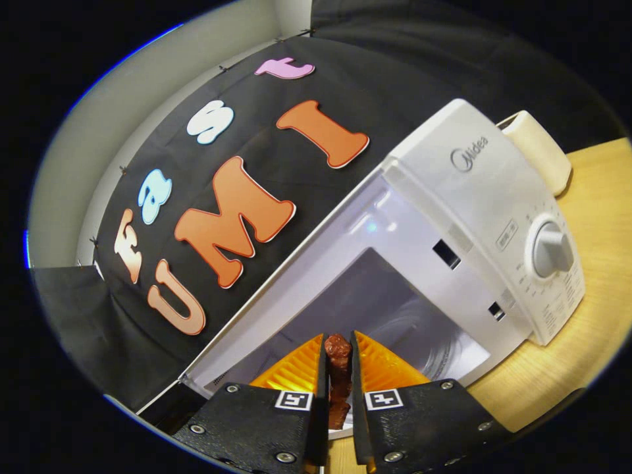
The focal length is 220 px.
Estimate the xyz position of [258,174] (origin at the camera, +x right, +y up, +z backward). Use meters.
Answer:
(-0.167, 0.200, -0.557)

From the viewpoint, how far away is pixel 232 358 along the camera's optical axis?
13.2cm

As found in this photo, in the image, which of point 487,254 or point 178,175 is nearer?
point 487,254

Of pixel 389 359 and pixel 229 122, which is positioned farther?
pixel 229 122

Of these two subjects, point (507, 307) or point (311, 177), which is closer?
point (507, 307)

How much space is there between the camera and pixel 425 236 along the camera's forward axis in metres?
0.108

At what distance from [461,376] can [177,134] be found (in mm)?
1071

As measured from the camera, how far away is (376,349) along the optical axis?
10.4 cm

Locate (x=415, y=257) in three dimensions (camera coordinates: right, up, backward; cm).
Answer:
(5.8, -1.4, -11.2)

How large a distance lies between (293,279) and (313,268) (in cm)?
1.4

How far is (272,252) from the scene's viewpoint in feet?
1.844

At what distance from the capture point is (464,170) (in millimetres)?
84

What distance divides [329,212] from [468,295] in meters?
0.450

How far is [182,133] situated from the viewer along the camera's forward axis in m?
0.601

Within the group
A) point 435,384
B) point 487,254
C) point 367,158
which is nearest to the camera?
point 435,384

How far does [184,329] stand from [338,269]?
83.1cm

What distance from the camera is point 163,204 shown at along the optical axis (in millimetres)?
612

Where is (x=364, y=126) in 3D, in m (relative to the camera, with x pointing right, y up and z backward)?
(0.131, 0.367, -0.516)

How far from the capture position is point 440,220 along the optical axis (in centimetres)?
9.6

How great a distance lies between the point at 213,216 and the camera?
1.902ft

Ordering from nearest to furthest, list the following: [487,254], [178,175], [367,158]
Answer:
1. [487,254]
2. [367,158]
3. [178,175]

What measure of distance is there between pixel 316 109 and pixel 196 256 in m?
0.638

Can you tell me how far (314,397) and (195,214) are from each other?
2.206 ft
